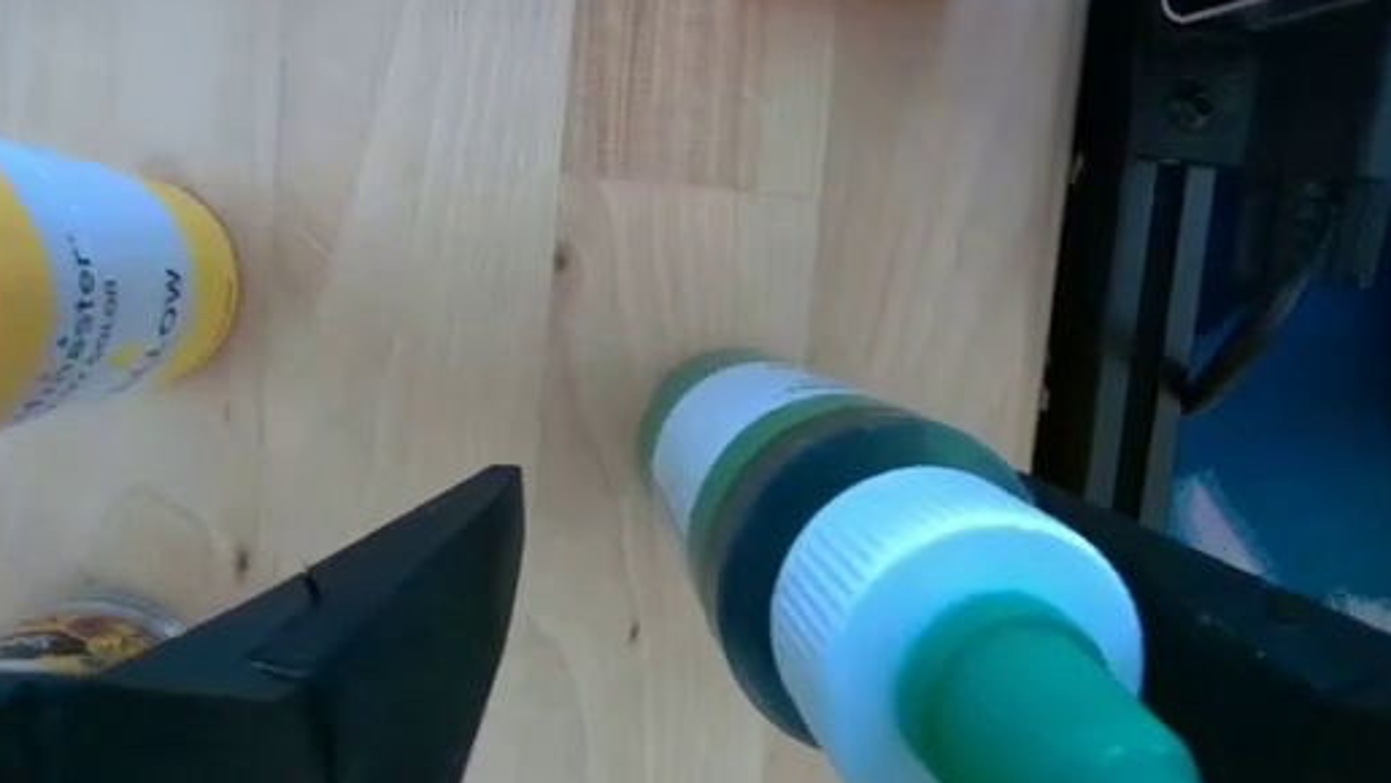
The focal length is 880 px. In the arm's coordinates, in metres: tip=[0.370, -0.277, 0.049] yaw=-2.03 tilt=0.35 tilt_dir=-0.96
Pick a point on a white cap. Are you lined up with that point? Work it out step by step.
White cap: at (922, 538)
Going straight down, the gripper lands at: (750, 506)
Error right in the picture ≈ 0.003 m
Error up in the picture ≈ 0.006 m, after correcting for the viewing angle (in raw pixels, the point is below the landing spot)
Picture right, in the arm's axes = (cos(yaw), sin(yaw)) = (cos(-2.03), sin(-2.03)) = (-0.443, -0.896)
Picture up, in the arm's axes = (-sin(yaw), cos(yaw)) = (0.896, -0.443)
Move = error right * picture right + error up * picture up = 0.003 * (-0.443, -0.896) + 0.006 * (0.896, -0.443) = (0.004, -0.005) m
New position = tip + move = (0.370, -0.277) + (0.004, -0.005) = (0.374, -0.282) m
Length of the move = sqrt(0.004^2 + (-0.005)^2) = 0.006 m
Lined up (within 0.02 m)? 0.006 < 0.02, so yes
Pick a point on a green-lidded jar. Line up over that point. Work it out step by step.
Green-lidded jar: at (922, 616)
Going straight down, the gripper lands at: (750, 506)
Error right in the picture ≈ 0.002 m
Error up in the picture ≈ 0.000 m
Picture right, in the arm's axes = (cos(yaw), sin(yaw)) = (cos(-2.03), sin(-2.03)) = (-0.443, -0.896)
Picture up, in the arm's axes = (-sin(yaw), cos(yaw)) = (0.896, -0.443)
Move = error right * picture right + error up * picture up = 0.002 * (-0.443, -0.896) + 0.000 * (0.896, -0.443) = (-0.001, -0.002) m
New position = tip + move = (0.370, -0.277) + (-0.001, -0.002) = (0.369, -0.279) m
Length of the move = sqrt((-0.001)^2 + (-0.002)^2) = 0.002 m
Lined up to begin with (within 0.02 m)? 0.002 < 0.02, so yes
